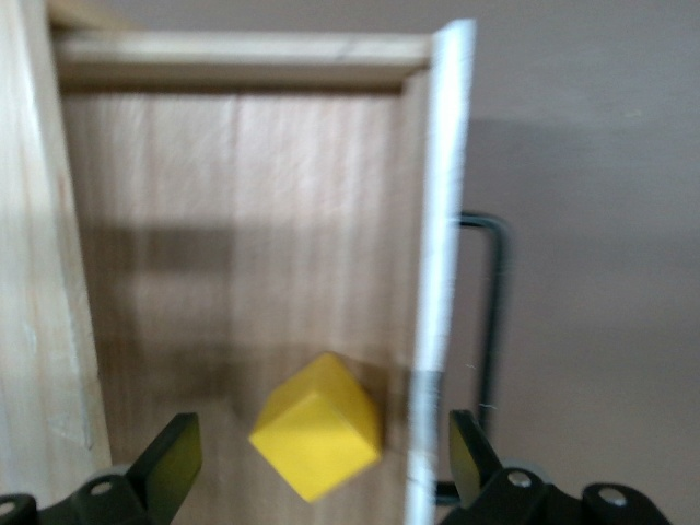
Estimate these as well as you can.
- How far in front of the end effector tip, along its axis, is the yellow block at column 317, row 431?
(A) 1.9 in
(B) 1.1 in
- (A) 1.9 in
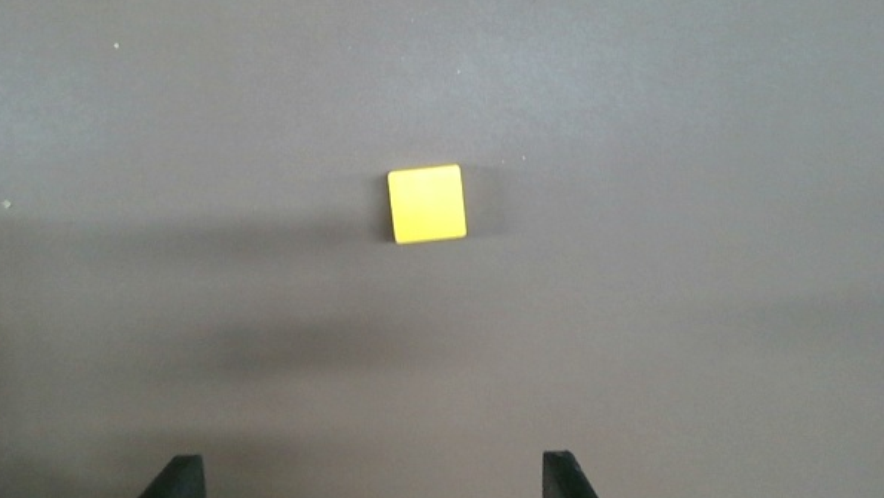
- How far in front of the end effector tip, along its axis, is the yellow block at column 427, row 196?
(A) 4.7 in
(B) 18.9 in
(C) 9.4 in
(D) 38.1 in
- (C) 9.4 in
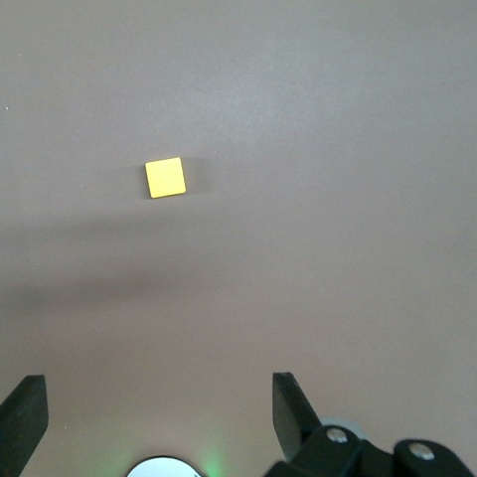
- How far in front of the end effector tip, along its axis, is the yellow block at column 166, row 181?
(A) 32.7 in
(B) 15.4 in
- (B) 15.4 in
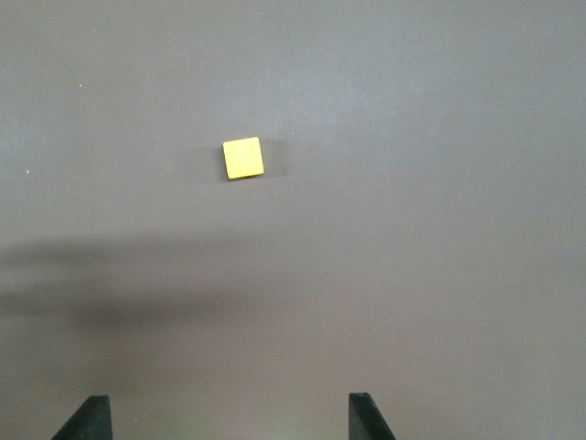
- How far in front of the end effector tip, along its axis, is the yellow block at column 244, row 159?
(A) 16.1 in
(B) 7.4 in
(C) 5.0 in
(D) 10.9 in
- (A) 16.1 in
